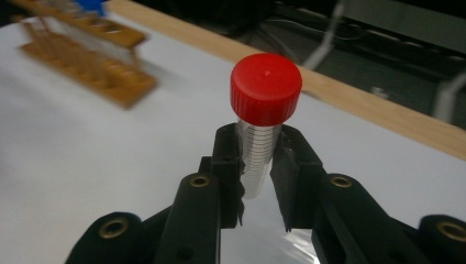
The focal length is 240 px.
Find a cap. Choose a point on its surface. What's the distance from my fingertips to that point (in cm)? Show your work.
Where the fingertips would meet: at (251, 150), depth ~ 11.2 cm
Cap: at (266, 75), depth ~ 5.9 cm
Ahead = object depth - fingertip depth = 5.9 - 11.2 = -5.3 cm
Right of the fingertips ~ -0.1 cm
Down from the fingertips ~ -2.2 cm
Total distance = sqrt(ahead**2 + right**2 + down**2) = sqrt((-5.3)**2 + (-0.1)**2 + (-2.2)**2) = 5.7 cm
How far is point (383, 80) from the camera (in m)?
1.439
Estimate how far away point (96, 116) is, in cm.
32.3
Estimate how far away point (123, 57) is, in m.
0.373
